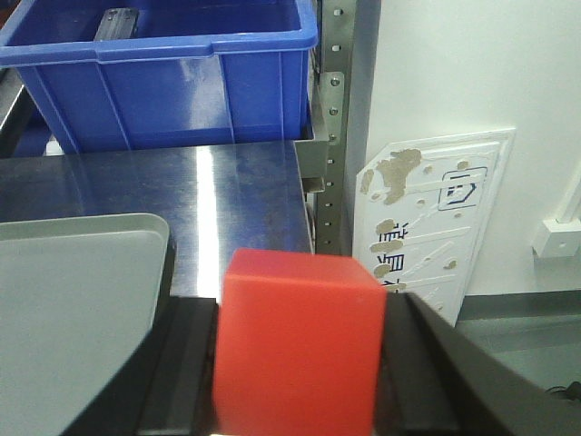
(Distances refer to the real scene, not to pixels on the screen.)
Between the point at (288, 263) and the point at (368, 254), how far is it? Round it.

Around 0.94 m.

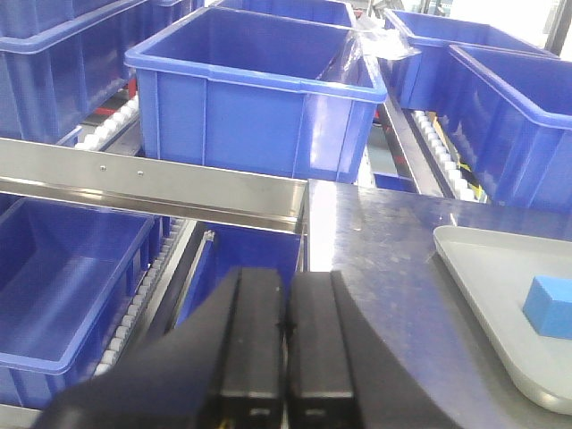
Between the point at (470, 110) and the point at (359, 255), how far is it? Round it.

Around 0.52 m.

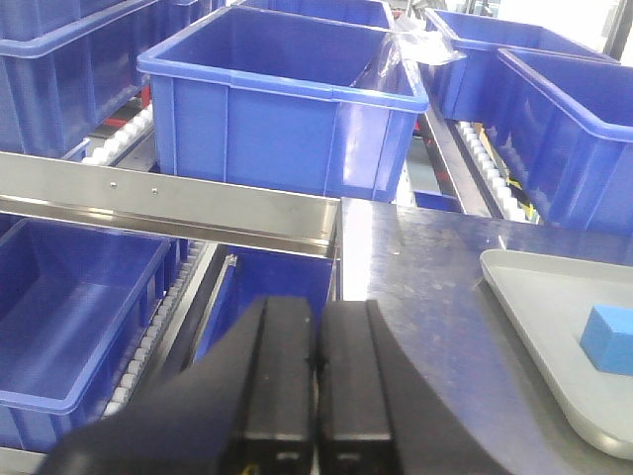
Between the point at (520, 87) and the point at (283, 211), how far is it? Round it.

Around 0.49 m.

